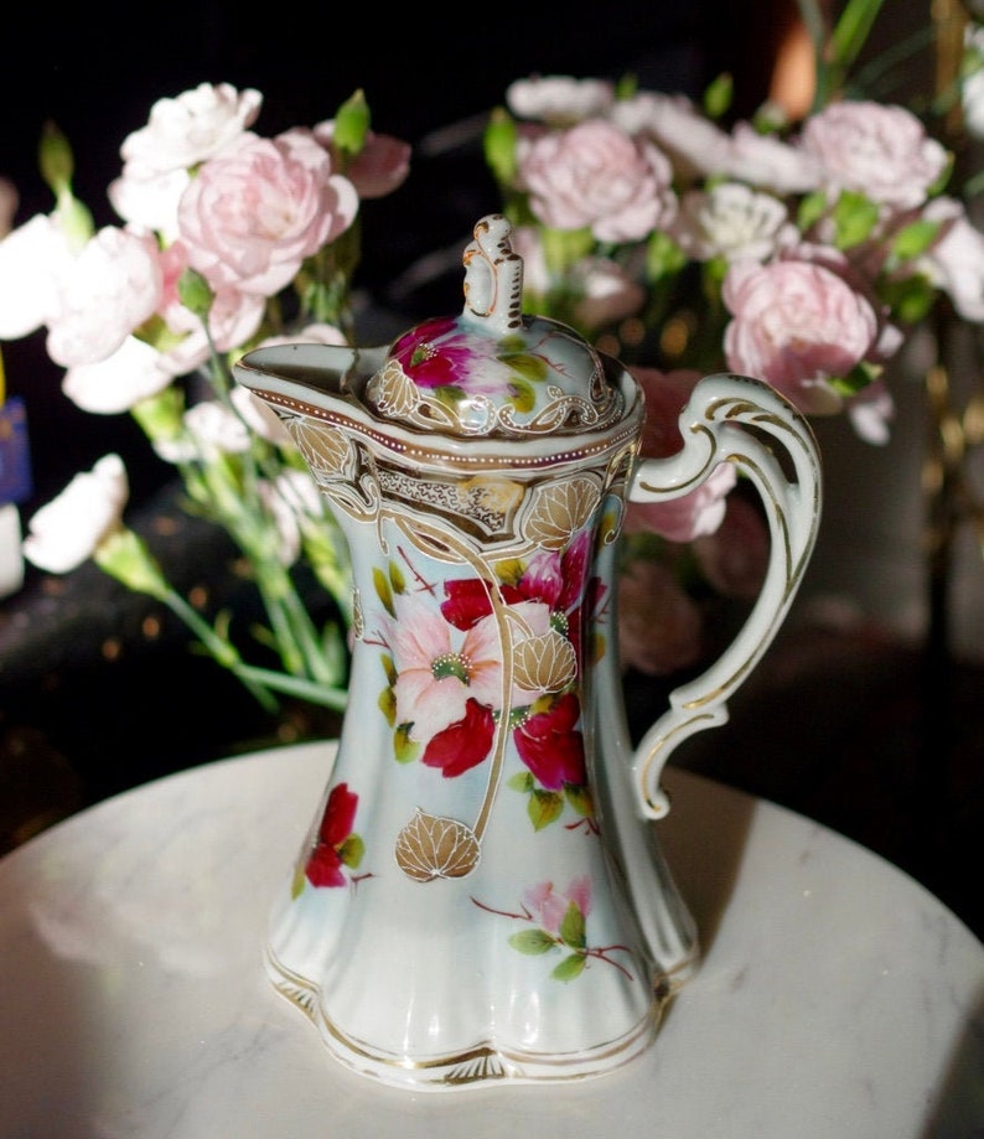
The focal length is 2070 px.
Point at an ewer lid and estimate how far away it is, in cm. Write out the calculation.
Location: (495, 361)
Edge pixels: (390, 346), (619, 391)
Size in the image = √((619 - 390)² + (391 - 346)²) = 233 px
Real size ≈ 6.1 cm
Depth = focal length · real size / size in the image = 2070 · 6.1 / 233 = 54.2 cm
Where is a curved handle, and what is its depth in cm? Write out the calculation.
Location: (792, 533)
Edge pixels: (662, 816), (762, 384)
Size in the image = √((762 - 662)² + (816 - 384)²) = 443 px
Real size ≈ 12.0 cm
Depth = focal length · real size / size in the image = 2070 · 12.0 / 443 = 56.1 cm
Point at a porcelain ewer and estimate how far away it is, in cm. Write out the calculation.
Location: (502, 692)
Edge pixels: (471, 1082), (508, 227)
Size in the image = √((508 - 471)² + (1082 - 227)²) = 856 px
Real size ≈ 23.4 cm
Depth = focal length · real size / size in the image = 2070 · 23.4 / 856 = 56.6 cm
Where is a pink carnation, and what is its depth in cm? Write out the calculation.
Location: (796, 329)
Edge pixels: (726, 275), (850, 369)
Size in the image = √((850 - 726)² + (369 - 275)²) = 156 px
Real size ≈ 5.1 cm
Depth = focal length · real size / size in the image = 2070 · 5.1 / 156 = 67.7 cm
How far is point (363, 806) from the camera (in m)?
0.579
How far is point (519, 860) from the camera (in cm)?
57.0
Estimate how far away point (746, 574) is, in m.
0.843
